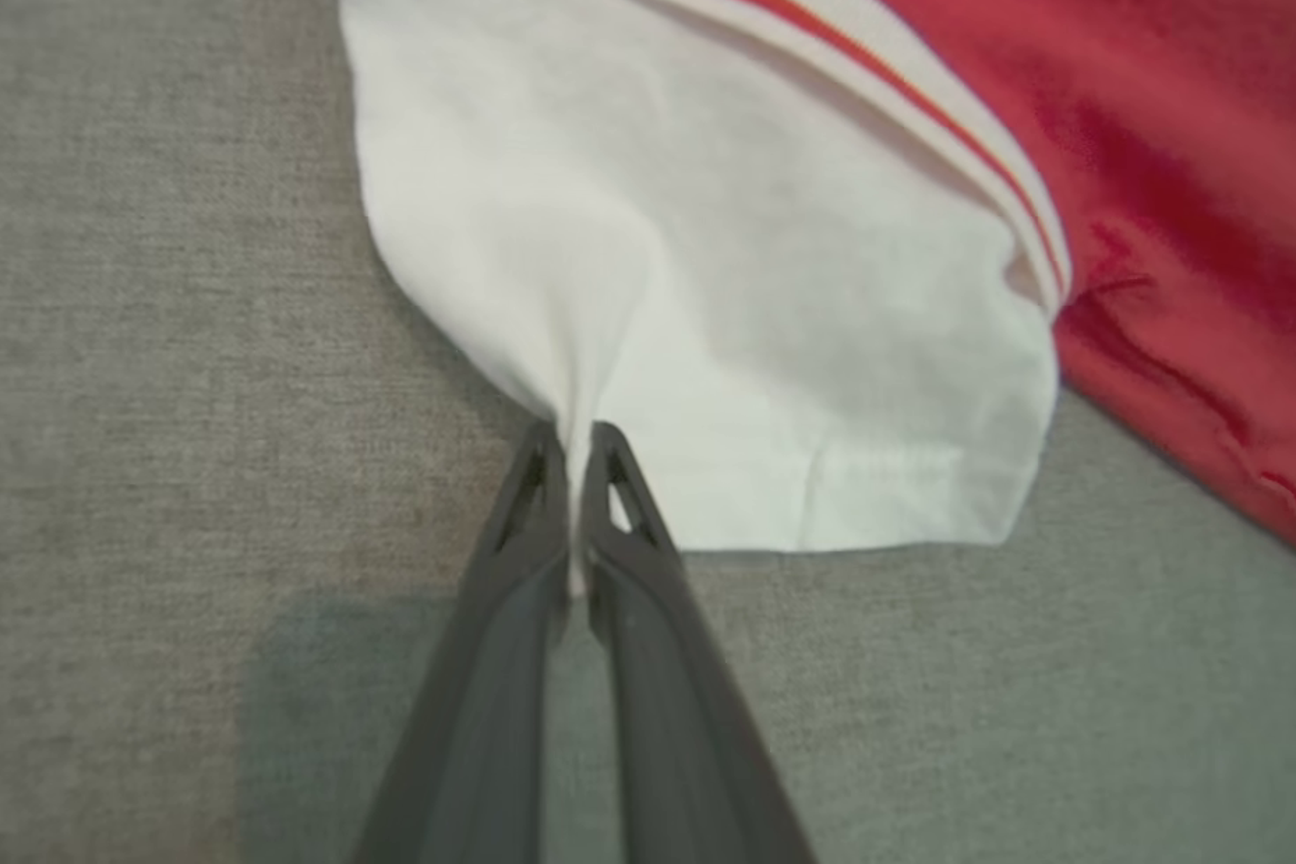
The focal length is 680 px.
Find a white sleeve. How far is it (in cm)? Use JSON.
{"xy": [703, 279], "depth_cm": 12.6}
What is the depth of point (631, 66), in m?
0.12
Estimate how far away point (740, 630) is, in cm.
12.3
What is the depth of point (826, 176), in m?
0.12
